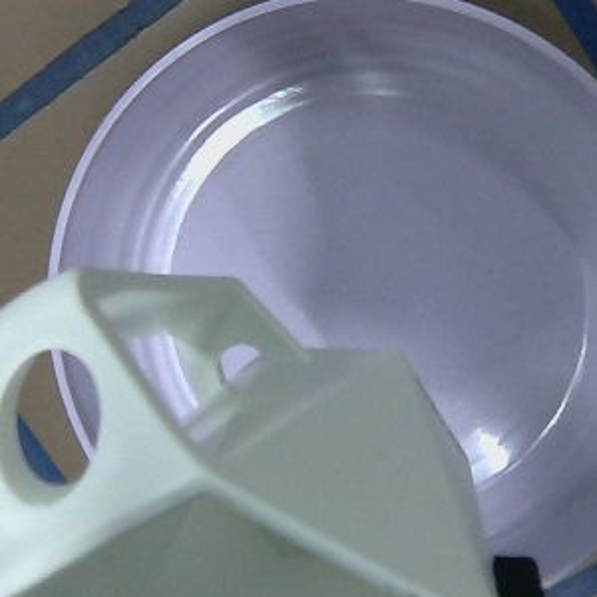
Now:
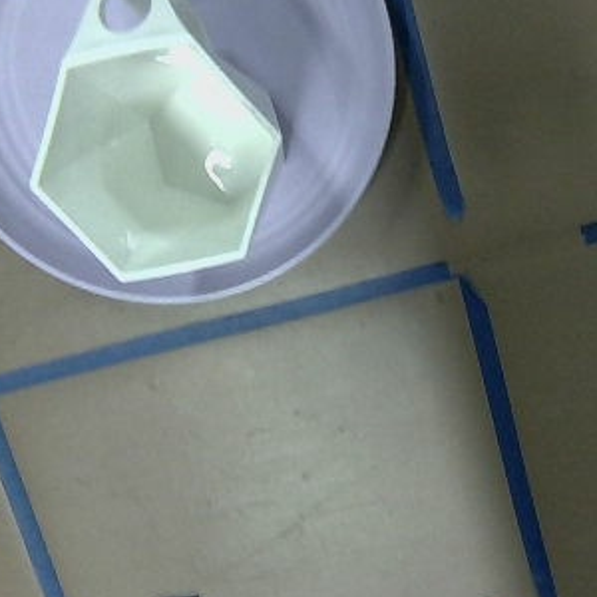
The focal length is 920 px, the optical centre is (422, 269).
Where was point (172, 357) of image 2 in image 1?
out of view
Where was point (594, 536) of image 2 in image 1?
out of view
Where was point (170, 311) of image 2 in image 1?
out of view
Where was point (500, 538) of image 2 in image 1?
out of view
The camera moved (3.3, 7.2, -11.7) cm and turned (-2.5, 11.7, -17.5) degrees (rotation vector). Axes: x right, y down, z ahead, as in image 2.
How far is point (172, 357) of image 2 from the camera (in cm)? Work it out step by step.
In image 1: out of view, so can't triangulate
Depth ≈ 43.8 cm
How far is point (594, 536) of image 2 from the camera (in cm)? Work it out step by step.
In image 1: out of view, so can't triangulate
Depth ≈ 46.1 cm
